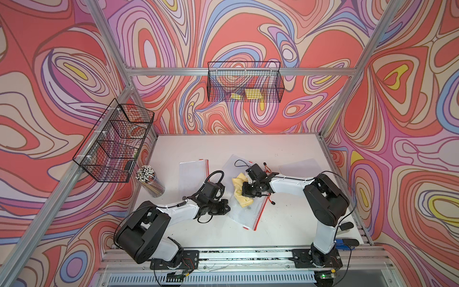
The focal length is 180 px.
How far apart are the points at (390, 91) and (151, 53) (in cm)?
109.0
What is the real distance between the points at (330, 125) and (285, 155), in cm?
38.8
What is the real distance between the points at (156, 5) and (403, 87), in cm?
103.7
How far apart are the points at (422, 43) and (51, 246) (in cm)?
139.8
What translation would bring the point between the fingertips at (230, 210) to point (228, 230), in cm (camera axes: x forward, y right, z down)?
-4.0, -0.5, 8.1
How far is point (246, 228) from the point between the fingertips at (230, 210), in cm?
11.4
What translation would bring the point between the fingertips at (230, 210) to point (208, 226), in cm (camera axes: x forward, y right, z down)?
-3.1, -10.3, 6.4
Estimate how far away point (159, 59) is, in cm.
88.3
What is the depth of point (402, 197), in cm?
68.6
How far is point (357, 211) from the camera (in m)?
0.933
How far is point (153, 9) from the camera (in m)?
0.736
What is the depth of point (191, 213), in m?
0.612
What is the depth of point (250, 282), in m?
0.711
